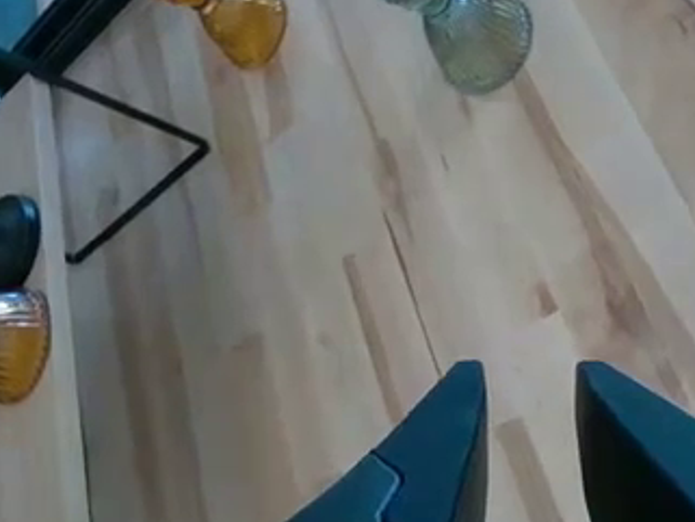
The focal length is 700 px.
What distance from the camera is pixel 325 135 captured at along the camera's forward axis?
541mm

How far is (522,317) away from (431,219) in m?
0.096

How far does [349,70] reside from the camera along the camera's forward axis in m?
0.540

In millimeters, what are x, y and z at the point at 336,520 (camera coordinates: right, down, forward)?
(-1, 22, 61)

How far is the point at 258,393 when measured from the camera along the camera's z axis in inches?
20.81

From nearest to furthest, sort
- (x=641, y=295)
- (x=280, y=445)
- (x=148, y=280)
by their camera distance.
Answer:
(x=641, y=295)
(x=280, y=445)
(x=148, y=280)

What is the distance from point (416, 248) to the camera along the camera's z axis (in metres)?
0.459

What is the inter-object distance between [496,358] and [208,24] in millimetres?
369

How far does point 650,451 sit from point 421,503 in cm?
2.7

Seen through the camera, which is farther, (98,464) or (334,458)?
(98,464)

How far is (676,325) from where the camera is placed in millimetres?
335

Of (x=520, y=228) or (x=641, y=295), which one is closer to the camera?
(x=641, y=295)

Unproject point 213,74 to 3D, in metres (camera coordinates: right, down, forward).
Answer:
(-0.115, -0.165, 0.657)

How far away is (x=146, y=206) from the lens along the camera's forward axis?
681mm

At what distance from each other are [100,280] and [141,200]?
0.087 meters

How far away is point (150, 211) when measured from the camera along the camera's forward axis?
0.674m

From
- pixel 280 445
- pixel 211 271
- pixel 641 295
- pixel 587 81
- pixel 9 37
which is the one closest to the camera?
pixel 641 295

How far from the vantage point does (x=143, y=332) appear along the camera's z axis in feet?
2.101

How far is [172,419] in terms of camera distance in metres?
0.588

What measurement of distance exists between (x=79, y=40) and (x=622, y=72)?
2.094 feet

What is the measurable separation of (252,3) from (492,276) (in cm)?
32.0

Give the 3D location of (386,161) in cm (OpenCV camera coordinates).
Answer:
(2.9, -6.9, 49.5)

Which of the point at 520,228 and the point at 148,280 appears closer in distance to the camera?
the point at 520,228
